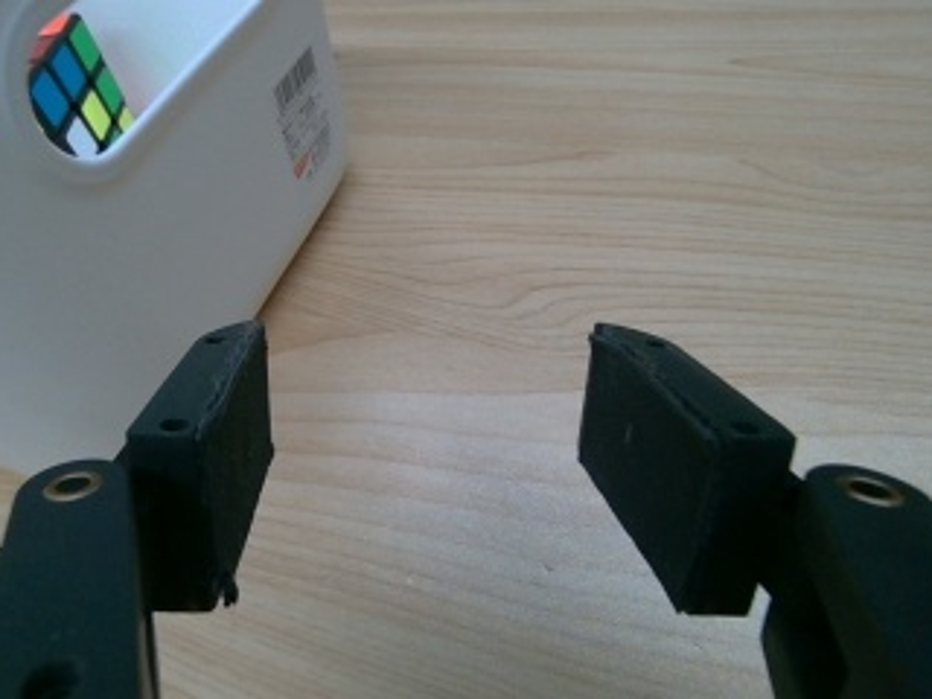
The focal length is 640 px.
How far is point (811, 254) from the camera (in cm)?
18.9
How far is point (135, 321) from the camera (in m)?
0.150
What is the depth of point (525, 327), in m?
0.192
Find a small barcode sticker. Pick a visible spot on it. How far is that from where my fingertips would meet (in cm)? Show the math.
Where the fingertips would meet: at (424, 386), depth ≈ 11.2 cm
Small barcode sticker: at (301, 91), depth ≈ 19.0 cm
Ahead = object depth - fingertip depth = 19.0 - 11.2 = 7.8 cm
Right of the fingertips ≈ -3.1 cm
Down from the fingertips ≈ -8.4 cm
Total distance = √(ahead² + right² + down²) = √(7.8² + (-3.1)² + (-8.4)²) = 11.9 cm
